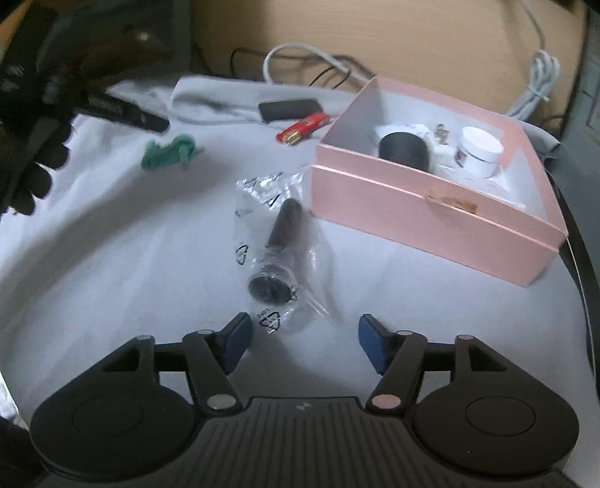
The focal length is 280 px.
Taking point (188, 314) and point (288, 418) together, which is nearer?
point (288, 418)

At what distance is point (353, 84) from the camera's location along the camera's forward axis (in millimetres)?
394

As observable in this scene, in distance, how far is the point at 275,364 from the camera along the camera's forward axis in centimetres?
15.1

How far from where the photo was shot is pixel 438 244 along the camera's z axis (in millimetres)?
194

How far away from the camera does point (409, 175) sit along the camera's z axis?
16.7 centimetres

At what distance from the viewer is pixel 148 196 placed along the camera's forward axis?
25.1 centimetres

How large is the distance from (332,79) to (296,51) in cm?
8.0

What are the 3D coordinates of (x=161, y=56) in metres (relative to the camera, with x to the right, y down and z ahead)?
(-0.226, -0.306, 0.319)

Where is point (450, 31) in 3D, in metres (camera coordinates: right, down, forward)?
(0.210, -0.316, 0.269)

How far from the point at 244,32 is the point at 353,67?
0.213 metres

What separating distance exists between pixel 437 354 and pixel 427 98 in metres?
0.309

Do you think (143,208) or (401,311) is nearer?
(401,311)

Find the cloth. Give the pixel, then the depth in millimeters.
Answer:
(112,262), 198 millimeters

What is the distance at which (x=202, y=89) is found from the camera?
34.1cm

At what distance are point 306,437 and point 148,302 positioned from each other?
0.172 m

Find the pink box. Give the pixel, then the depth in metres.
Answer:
(431, 210), 0.175 metres

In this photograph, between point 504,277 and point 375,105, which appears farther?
point 375,105

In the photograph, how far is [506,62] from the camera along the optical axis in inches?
10.11

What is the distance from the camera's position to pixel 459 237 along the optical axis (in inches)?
7.09
